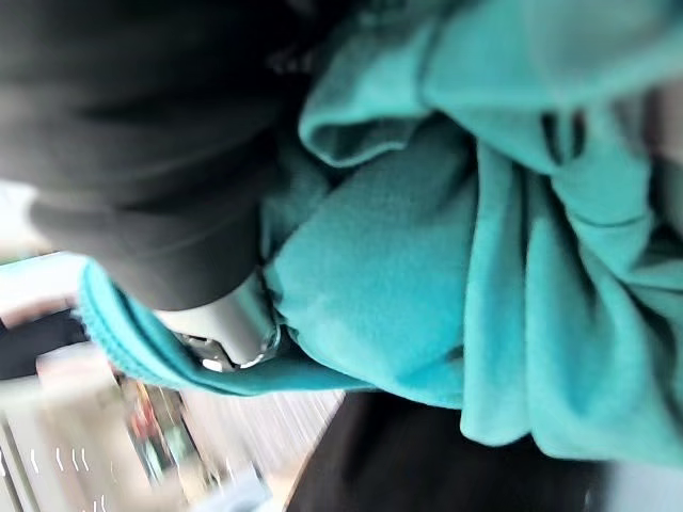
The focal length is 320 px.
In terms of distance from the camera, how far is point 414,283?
8.3cm

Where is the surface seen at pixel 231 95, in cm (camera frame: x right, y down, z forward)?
(-2.1, -3.6, 6.6)

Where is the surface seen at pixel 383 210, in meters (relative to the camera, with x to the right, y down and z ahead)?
(0.013, -0.015, 0.085)

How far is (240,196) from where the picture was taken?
0.273 ft

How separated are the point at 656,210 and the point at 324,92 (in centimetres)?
7.9

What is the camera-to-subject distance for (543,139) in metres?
0.069

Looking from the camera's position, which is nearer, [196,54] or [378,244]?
[196,54]

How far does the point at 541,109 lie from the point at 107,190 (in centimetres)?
9.1

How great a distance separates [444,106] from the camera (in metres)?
0.066

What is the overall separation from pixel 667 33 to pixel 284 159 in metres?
0.097

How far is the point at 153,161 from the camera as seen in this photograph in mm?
65

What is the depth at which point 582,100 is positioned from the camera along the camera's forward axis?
7.1 centimetres

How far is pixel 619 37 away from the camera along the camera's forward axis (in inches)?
2.88

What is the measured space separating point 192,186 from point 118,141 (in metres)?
0.018

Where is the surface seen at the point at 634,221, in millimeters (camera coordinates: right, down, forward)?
(69, -11, 73)

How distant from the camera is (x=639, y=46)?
0.240 feet

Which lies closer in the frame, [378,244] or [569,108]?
[569,108]

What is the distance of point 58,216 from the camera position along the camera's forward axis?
7.7 centimetres

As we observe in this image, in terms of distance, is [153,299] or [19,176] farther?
[153,299]

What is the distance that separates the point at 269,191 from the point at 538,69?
75 mm

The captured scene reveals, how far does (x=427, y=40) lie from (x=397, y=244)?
0.142 ft
